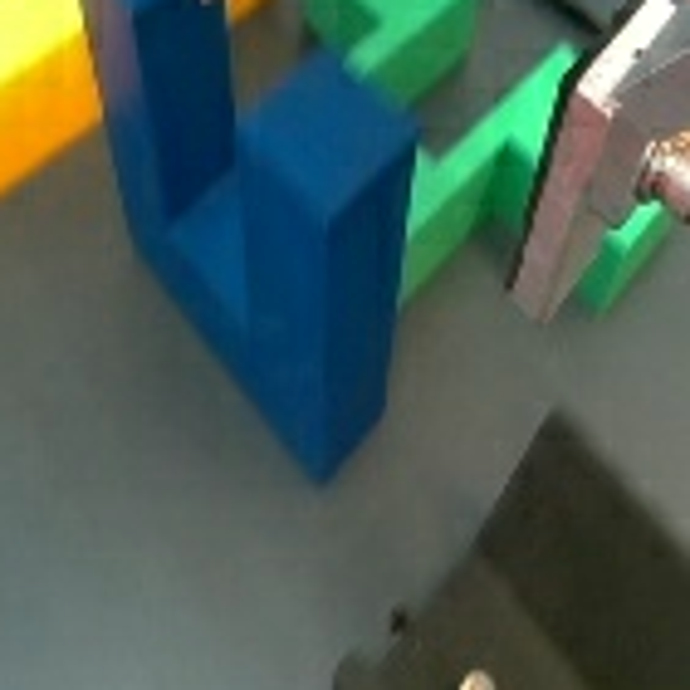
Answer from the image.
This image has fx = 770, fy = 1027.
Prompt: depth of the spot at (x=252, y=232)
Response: approximately 18.8 cm

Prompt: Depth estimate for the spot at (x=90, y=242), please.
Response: approximately 27.8 cm

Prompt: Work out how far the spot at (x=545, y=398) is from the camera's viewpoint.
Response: approximately 25.9 cm

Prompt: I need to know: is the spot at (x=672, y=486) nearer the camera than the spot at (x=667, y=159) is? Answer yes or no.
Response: no

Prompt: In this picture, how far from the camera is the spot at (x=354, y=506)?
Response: approximately 24.1 cm

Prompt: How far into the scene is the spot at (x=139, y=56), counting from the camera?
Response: approximately 19.3 cm

